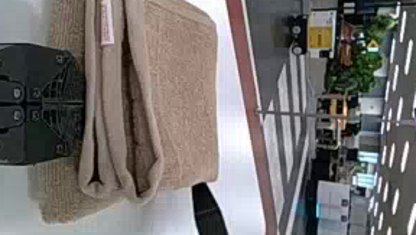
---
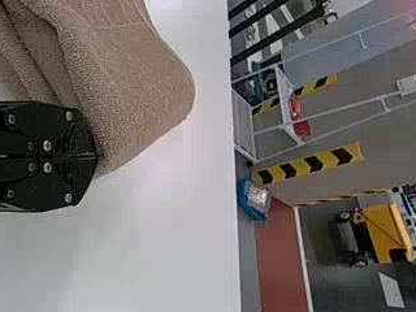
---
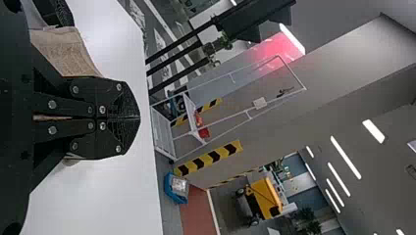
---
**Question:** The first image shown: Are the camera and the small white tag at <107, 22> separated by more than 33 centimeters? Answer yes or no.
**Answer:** No.

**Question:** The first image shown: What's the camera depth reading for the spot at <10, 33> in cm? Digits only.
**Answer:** 18.8

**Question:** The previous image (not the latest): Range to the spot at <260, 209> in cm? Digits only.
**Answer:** 203.6

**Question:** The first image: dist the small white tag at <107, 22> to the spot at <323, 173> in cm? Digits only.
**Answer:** 842.3

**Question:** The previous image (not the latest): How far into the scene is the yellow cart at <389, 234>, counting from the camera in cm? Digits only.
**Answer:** 381.3

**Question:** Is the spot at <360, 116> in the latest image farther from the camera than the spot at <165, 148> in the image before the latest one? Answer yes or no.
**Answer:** Yes.

